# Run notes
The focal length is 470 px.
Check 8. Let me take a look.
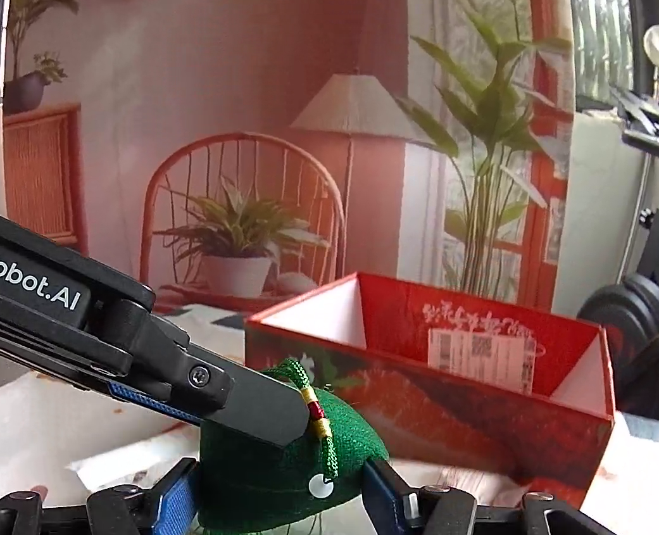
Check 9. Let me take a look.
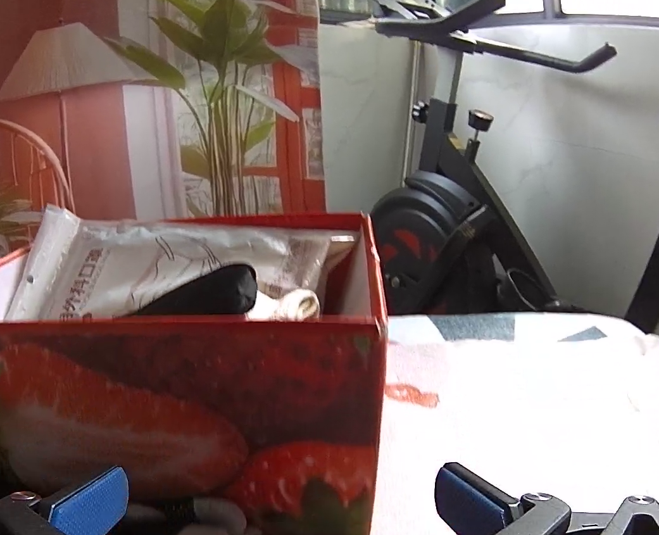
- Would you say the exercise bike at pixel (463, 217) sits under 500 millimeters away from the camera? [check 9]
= Nope
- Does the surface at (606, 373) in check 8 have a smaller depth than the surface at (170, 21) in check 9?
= Yep
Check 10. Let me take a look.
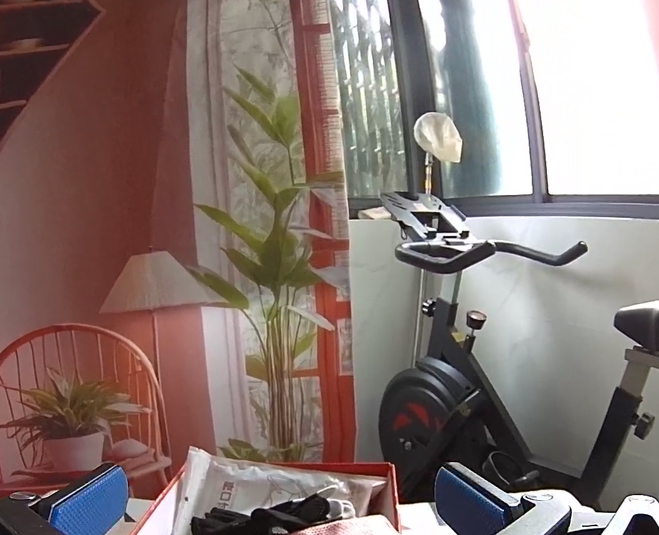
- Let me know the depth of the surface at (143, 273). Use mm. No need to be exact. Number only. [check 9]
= 360
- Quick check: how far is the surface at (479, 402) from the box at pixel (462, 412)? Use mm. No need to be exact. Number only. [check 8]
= 15
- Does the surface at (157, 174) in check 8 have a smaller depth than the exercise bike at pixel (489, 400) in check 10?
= Yep
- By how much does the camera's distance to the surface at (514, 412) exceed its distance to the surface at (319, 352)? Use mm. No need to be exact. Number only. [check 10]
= 229
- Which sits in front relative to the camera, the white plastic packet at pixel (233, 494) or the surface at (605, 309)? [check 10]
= white plastic packet at pixel (233, 494)
